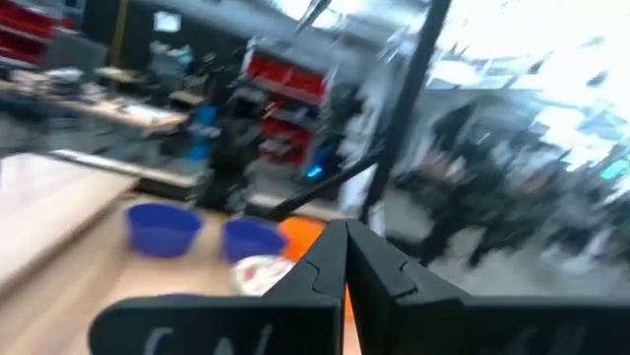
The real width of the solid blue mini bowl at (169, 238) is roughly 10.9 cm.
